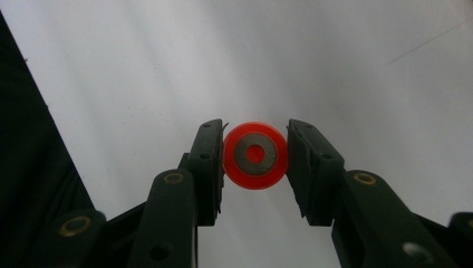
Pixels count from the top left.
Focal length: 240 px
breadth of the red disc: 23 mm
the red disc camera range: 85 mm
